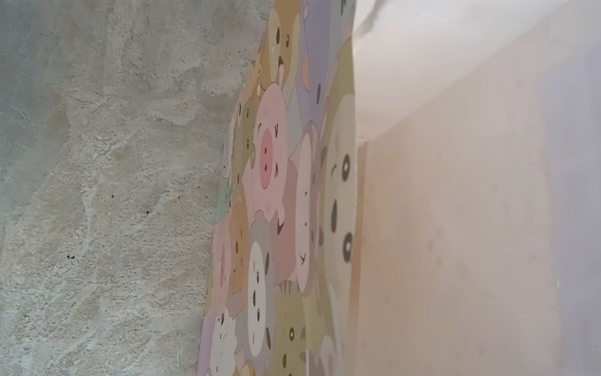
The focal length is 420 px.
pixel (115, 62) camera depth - 336 millimeters
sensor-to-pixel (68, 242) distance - 300 millimeters
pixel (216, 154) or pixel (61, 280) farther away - Pixel (216, 154)
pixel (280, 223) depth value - 143 millimeters
